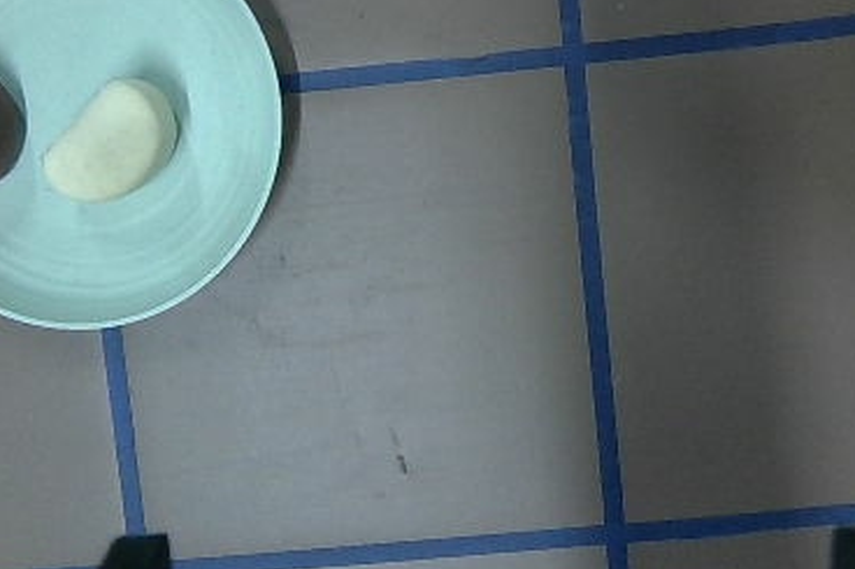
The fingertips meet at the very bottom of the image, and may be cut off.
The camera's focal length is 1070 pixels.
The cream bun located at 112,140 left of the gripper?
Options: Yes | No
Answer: Yes
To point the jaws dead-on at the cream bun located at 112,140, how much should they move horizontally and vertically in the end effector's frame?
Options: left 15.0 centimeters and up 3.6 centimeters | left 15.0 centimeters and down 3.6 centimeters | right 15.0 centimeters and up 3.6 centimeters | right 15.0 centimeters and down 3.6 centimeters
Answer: left 15.0 centimeters and up 3.6 centimeters
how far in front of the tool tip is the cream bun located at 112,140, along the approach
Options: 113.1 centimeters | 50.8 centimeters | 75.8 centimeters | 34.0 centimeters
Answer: 34.0 centimeters
